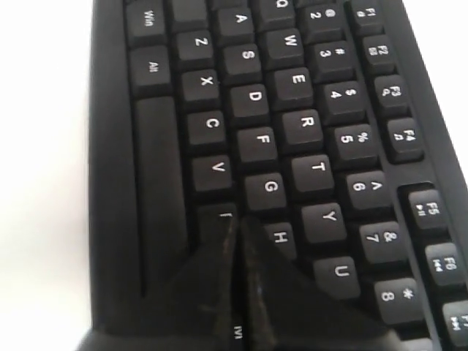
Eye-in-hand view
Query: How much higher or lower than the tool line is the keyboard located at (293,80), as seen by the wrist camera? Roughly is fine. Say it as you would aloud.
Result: Five centimetres up.
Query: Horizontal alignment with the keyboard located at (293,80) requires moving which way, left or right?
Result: Right.
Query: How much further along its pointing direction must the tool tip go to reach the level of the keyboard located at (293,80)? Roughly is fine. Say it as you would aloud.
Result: Five centimetres.
